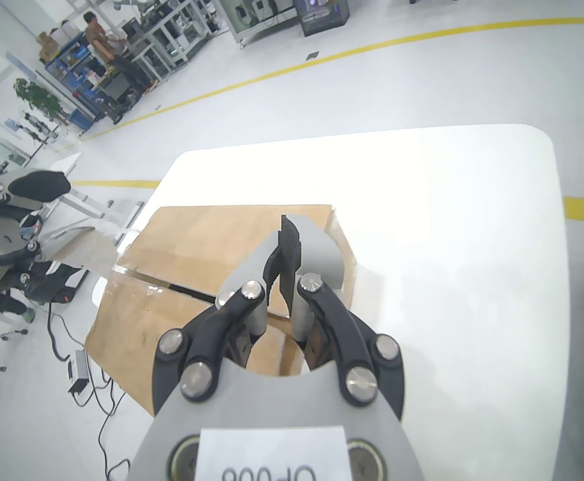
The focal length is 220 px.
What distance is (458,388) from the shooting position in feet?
0.742

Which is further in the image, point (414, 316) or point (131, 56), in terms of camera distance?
point (131, 56)

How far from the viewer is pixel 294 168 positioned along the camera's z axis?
51.0cm

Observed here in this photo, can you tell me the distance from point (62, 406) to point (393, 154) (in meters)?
2.289

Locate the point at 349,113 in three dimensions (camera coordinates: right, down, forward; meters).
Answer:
(0.451, -0.799, 1.424)

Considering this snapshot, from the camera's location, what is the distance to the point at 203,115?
240.0 cm

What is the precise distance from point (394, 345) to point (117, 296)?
36.1 centimetres

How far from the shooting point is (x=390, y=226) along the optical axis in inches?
13.68

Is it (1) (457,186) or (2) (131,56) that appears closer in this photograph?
(1) (457,186)

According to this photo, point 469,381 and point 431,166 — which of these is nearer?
point 469,381

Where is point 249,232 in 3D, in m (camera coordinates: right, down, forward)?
(-0.038, 0.000, 0.248)

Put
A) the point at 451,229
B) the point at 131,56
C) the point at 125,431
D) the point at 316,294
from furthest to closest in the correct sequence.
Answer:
the point at 131,56 > the point at 125,431 > the point at 451,229 > the point at 316,294

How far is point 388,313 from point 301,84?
6.894 feet

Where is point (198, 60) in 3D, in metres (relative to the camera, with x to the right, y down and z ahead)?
(-1.438, -2.981, 3.631)

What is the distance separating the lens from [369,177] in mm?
408

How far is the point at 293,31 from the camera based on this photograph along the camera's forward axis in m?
2.494

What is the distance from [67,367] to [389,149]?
7.545 ft

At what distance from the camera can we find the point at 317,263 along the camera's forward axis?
0.096m

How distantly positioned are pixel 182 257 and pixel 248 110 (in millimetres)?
2105

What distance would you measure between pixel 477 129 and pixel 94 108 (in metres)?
6.008

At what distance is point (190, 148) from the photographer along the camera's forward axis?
85.09 inches

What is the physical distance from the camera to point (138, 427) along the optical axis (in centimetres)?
102.5

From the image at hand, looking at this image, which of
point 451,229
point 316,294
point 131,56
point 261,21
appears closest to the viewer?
point 316,294
